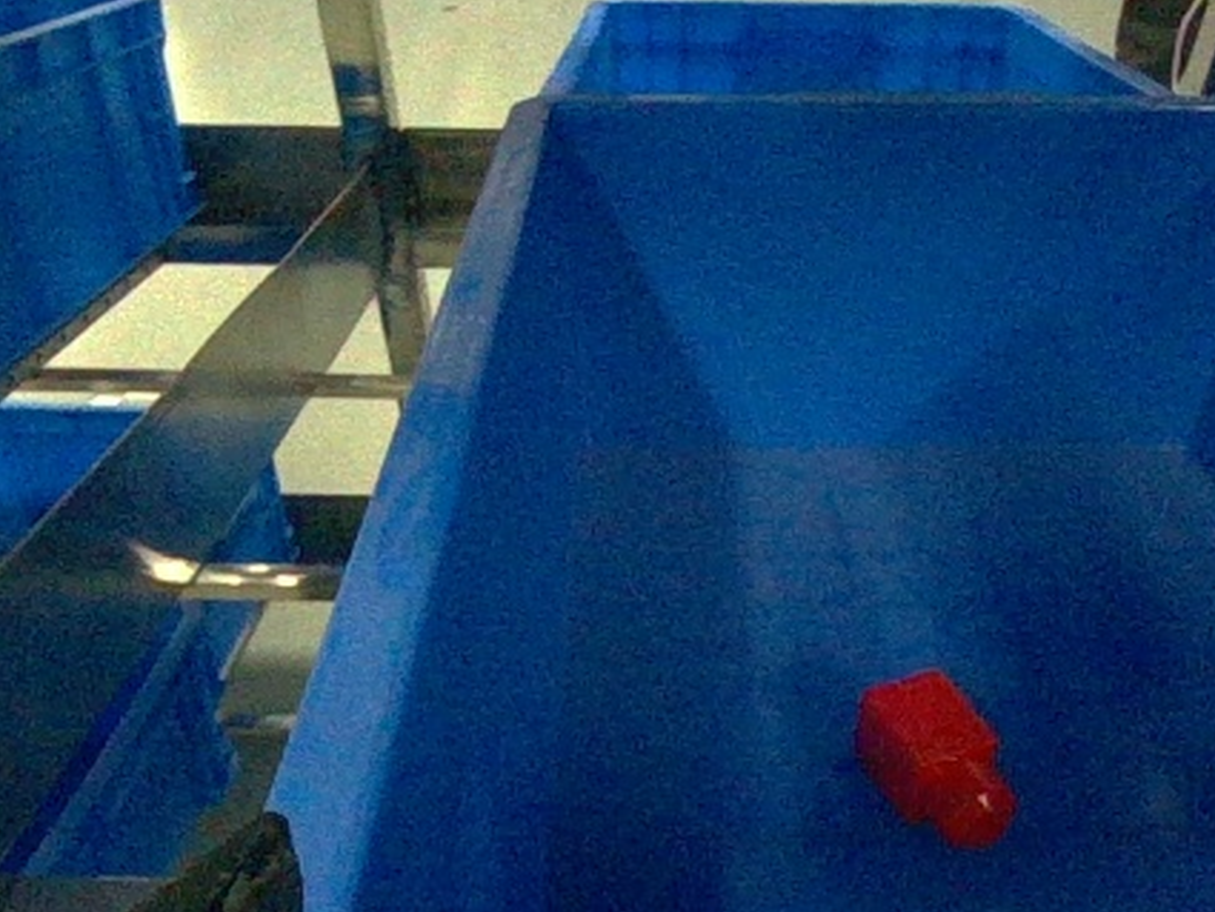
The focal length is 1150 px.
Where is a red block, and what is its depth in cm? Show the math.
Position in the image: (933, 756)
Edges: (878, 685), (997, 838)
Span in the image = sqrt((997 - 878)^2 + (838 - 685)^2) = 194 px
Actual span: about 6.3 cm
Distance = focal length * actual span / span in the image = 1150 * 6.3 / 194 = 37.3 cm
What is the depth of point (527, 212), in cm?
39.9
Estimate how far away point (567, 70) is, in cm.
69.5
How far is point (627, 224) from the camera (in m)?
0.52
